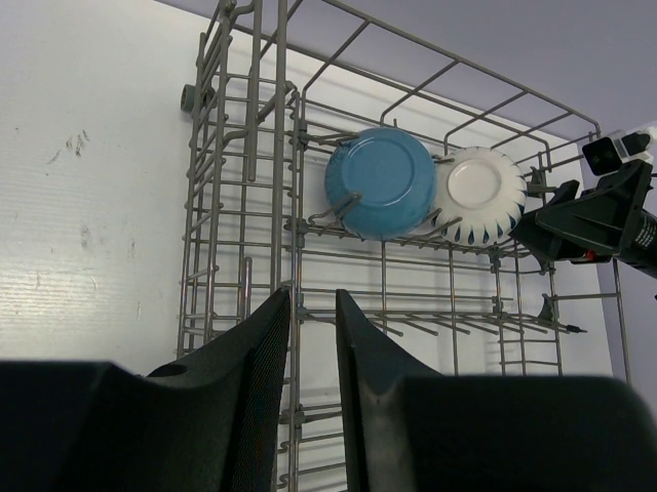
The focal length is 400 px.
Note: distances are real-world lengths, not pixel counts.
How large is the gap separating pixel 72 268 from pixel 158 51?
0.23m

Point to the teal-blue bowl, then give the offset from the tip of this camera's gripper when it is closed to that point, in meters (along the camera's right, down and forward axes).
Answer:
(380, 182), offset (0.056, -0.079, 0.227)

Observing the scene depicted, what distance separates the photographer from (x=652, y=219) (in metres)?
0.41

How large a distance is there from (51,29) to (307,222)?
0.976 ft

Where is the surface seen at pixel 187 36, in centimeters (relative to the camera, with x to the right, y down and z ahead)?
(-15.0, -22.7, 42.6)

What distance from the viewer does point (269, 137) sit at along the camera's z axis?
43.6 centimetres

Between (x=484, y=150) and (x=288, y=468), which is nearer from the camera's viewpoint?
(x=288, y=468)

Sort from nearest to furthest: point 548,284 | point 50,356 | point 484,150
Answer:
point 50,356, point 484,150, point 548,284

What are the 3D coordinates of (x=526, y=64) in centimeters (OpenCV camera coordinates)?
(26.9, -25.0, 53.8)

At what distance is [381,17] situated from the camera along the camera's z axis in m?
0.45

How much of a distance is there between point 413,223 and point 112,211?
28.3cm

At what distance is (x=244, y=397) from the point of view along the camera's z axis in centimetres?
8.6

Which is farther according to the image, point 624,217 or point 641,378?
point 641,378

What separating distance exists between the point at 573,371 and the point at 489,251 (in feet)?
0.93

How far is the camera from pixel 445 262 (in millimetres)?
520

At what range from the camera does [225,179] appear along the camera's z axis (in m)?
0.41

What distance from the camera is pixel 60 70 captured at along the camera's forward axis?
14.26 inches

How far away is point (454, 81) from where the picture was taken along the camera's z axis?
55.9cm
